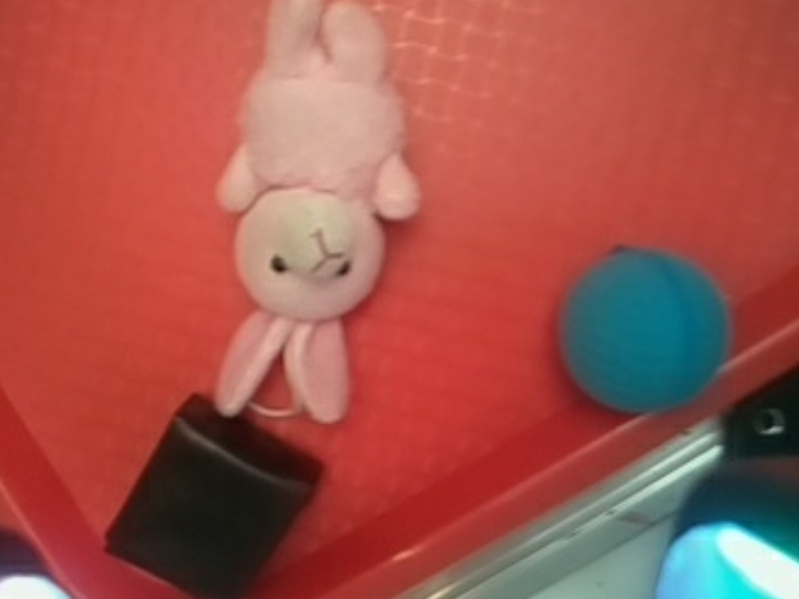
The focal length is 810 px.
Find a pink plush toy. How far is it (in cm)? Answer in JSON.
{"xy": [315, 171], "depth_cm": 19.2}
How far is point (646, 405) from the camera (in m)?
0.196
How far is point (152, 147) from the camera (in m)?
0.228
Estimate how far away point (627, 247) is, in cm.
20.4
